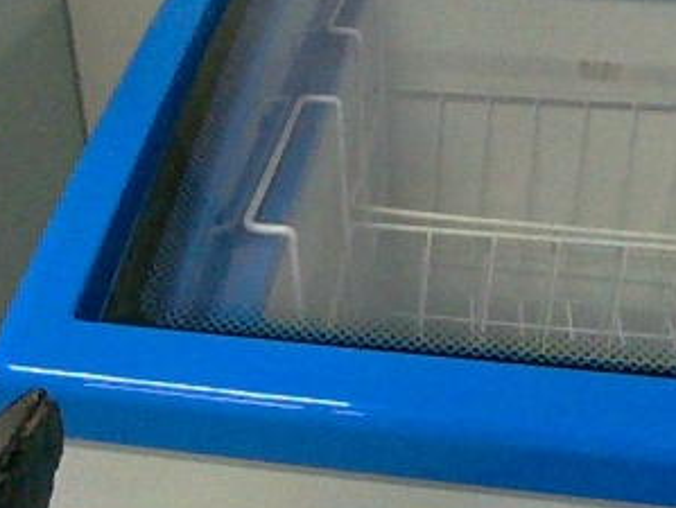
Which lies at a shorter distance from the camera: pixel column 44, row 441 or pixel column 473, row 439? Pixel column 44, row 441
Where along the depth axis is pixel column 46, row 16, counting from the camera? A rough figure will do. 0.79 meters
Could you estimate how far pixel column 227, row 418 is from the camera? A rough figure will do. 0.24 meters
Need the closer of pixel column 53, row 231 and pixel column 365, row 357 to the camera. Pixel column 365, row 357
